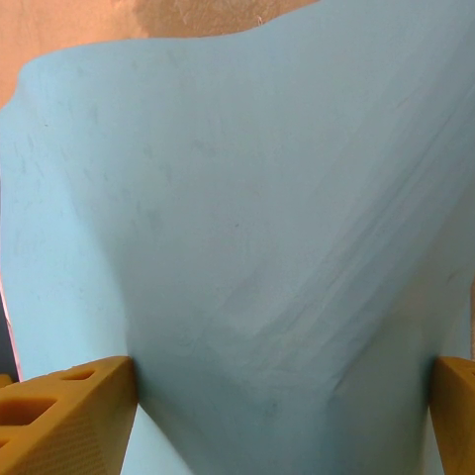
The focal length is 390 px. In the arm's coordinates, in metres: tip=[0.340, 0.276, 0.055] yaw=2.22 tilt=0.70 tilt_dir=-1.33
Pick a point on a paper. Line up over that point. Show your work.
Paper: pixel (251, 212)
Spot straight below the gripper: (284, 375)
Offset right in the image ≈ -0.006 m
Offset up in the image ≈ 0.040 m
Image right, in the arm's axes = (cos(yaw), sin(yaw)) = (cos(2.22), sin(2.22)) = (-0.605, 0.797)
Image up, in the arm's axes = (-sin(yaw), cos(yaw)) = (-0.797, -0.605)
Move = offset right · image right + offset up · image up = -0.006 · (-0.605, 0.797) + 0.040 · (-0.797, -0.605) = (-0.028, -0.029) m
New position = tip + move = (0.340, 0.276) + (-0.028, -0.029) = (0.312, 0.247) m
Length of the move = √((-0.028)² + (-0.029)²) = 0.040 m
Already lined up (within 0.02 m)? 0.040 ≥ 0.02, so no
